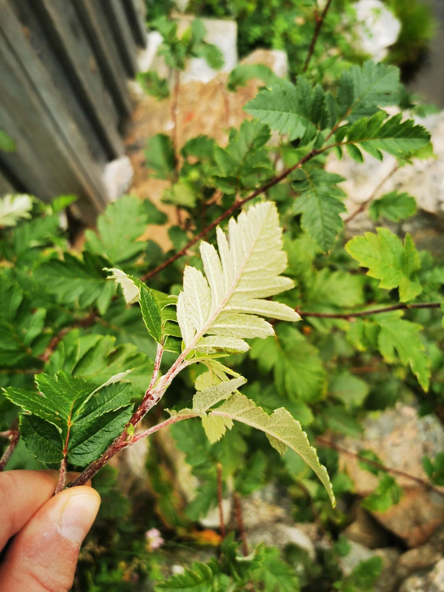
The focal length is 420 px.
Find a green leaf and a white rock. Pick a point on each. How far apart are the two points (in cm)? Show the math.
Green leaf: at (235, 285), depth ≈ 15.4 cm
White rock: at (218, 39), depth ≈ 86.3 cm
Gap across the image ≈ 52.5 cm
Depth gap = 86.3 - 15.4 = 70.9 cm
Straight-line distance = √(gap across the image² + depth gap²) = √(52.5² + 70.9²) = 88.2 cm
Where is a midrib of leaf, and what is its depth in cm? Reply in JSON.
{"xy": [223, 301], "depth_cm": 15.8}
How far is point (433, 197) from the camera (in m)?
0.549
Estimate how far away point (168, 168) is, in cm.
40.6
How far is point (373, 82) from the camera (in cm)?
23.9
